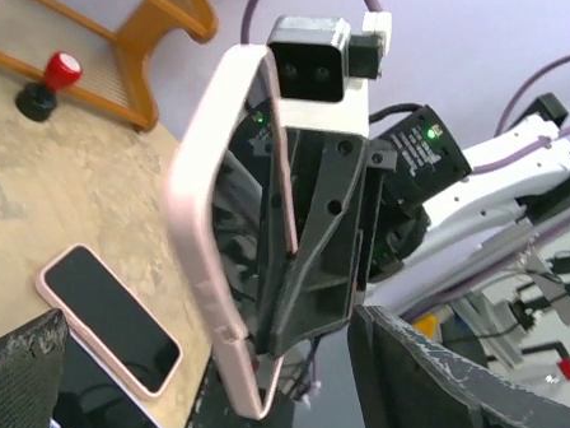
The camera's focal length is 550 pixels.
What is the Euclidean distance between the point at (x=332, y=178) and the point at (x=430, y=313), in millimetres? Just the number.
737

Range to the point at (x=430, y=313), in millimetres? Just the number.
957

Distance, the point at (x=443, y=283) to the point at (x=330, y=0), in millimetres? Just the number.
471

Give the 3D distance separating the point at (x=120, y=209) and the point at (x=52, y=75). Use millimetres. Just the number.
158

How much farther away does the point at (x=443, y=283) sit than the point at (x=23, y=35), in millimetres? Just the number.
256

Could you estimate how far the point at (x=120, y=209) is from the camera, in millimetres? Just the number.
605

